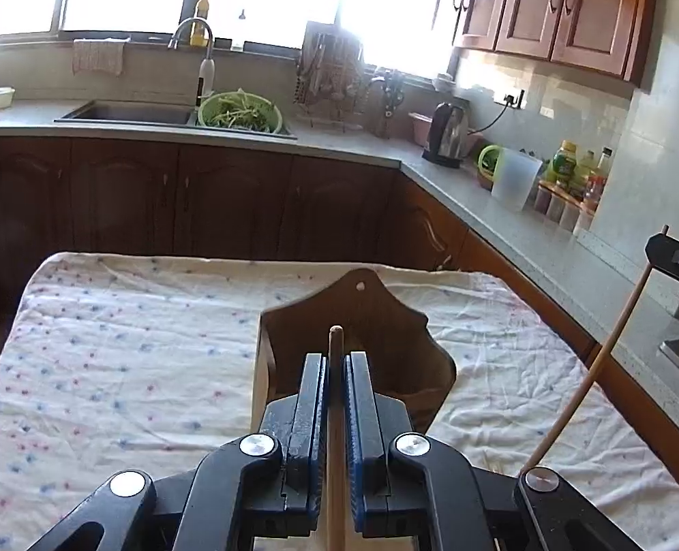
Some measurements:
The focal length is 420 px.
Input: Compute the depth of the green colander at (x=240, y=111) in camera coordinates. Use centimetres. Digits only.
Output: 139.1
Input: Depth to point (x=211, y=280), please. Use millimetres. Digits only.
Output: 570
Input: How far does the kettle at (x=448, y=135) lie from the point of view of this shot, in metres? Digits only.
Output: 1.407
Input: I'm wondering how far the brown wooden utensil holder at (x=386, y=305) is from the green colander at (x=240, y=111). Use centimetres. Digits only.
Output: 127.6
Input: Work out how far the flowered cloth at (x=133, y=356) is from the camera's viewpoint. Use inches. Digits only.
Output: 16.5
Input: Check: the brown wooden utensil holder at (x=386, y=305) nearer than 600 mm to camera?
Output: Yes
